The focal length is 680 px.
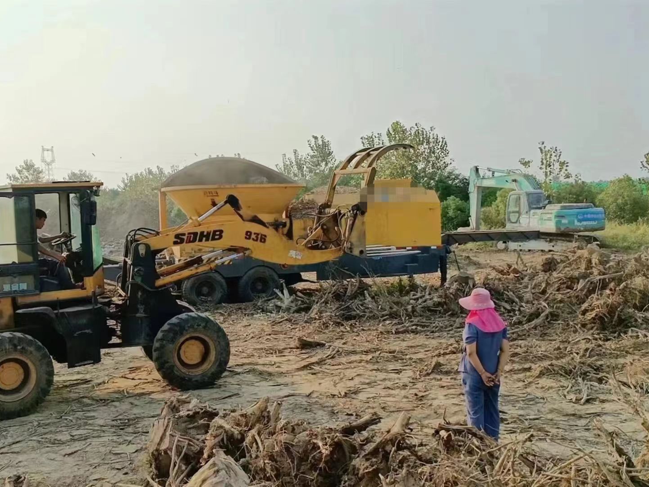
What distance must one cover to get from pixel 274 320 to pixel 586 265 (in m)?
5.47

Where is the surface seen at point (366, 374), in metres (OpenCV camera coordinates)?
(0.50, 1.55, 8.15)

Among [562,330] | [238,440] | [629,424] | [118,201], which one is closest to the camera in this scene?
[238,440]

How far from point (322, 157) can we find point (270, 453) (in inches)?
1529

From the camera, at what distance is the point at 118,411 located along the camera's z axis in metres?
6.77

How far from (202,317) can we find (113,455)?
214 cm

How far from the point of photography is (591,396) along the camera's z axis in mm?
7013

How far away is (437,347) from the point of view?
942 centimetres

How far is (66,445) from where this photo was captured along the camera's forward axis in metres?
5.83

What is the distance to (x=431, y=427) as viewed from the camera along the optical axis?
589 cm

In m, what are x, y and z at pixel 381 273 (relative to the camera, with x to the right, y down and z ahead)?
(1.11, 0.60, 13.56)

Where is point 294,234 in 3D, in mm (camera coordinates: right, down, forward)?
(-570, -167, 12926)

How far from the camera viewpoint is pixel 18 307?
22.8 ft

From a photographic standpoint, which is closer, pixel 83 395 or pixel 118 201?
pixel 83 395

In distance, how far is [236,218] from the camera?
915cm

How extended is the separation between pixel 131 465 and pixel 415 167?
3099 centimetres

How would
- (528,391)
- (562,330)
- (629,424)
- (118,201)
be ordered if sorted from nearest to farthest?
1. (629,424)
2. (528,391)
3. (562,330)
4. (118,201)

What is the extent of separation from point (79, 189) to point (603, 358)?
6.44m

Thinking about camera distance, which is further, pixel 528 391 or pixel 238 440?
pixel 528 391

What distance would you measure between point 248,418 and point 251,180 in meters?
9.55

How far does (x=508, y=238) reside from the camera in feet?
66.7

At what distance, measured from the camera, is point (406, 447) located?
14.0ft

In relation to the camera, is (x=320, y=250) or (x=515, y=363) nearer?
(x=515, y=363)
